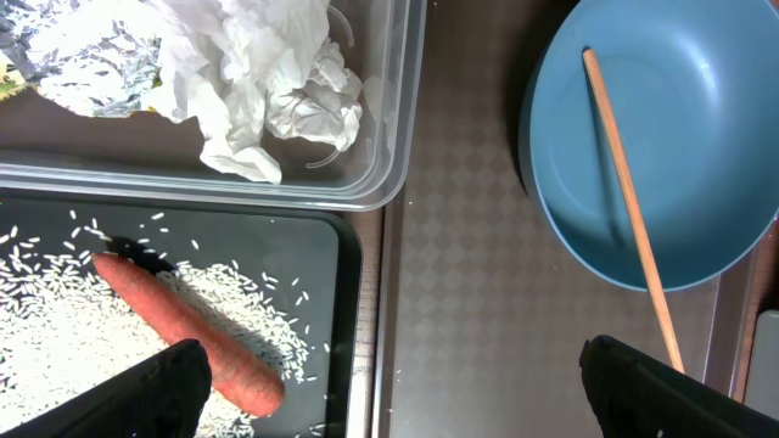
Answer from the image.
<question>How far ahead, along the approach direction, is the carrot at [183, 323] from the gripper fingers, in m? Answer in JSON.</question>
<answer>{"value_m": 0.10}</answer>
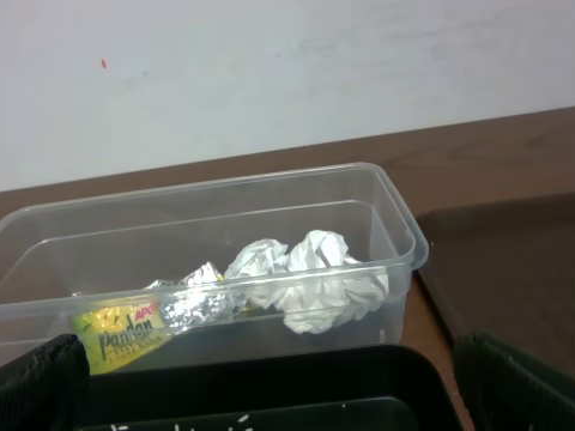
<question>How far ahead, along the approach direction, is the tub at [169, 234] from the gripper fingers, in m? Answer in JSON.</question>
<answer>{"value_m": 0.23}</answer>
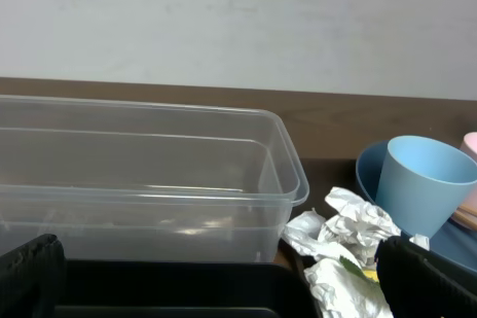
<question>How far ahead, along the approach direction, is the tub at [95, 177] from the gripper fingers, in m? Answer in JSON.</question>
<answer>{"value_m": 0.23}</answer>
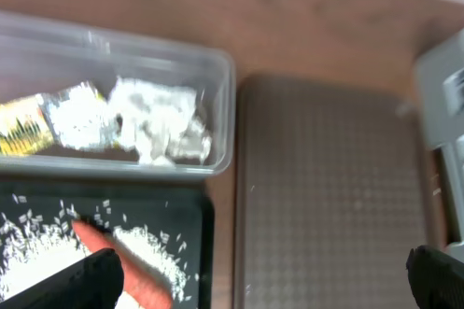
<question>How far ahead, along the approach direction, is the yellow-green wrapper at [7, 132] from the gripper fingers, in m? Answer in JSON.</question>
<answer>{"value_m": 0.22}</answer>
